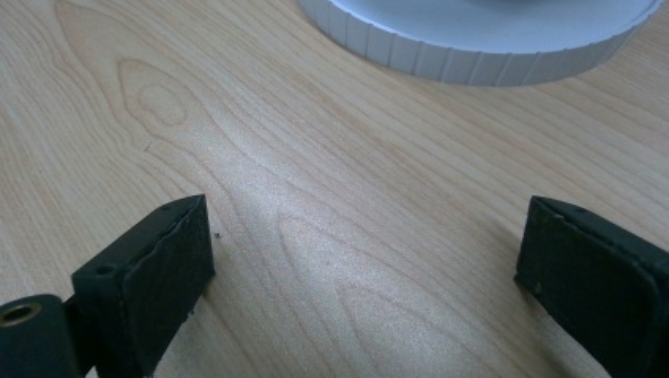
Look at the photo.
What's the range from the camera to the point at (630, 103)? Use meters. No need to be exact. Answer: 0.12 m
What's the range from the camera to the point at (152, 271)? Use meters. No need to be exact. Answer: 0.06 m
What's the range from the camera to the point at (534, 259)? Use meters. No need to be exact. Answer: 0.08 m
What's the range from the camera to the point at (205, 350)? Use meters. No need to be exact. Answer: 0.09 m
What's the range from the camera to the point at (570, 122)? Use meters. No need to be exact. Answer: 0.12 m
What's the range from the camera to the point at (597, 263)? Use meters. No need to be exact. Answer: 0.06 m
